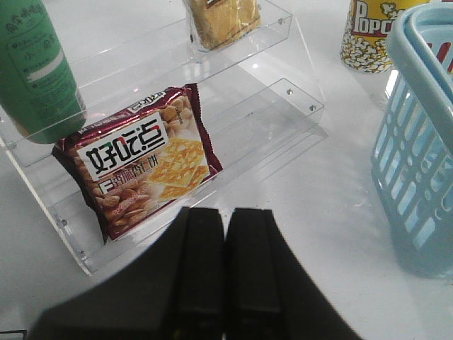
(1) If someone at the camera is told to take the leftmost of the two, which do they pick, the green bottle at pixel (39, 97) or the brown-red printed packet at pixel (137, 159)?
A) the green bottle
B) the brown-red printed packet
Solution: A)
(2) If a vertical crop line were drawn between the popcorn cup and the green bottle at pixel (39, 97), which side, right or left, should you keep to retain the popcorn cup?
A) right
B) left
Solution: A)
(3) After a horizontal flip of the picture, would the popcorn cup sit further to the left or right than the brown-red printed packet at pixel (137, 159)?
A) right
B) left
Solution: B)
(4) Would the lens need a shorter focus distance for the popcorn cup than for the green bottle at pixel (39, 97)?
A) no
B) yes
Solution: A)
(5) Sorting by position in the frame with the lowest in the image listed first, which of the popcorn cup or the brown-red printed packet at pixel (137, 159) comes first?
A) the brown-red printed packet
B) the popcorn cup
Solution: A)
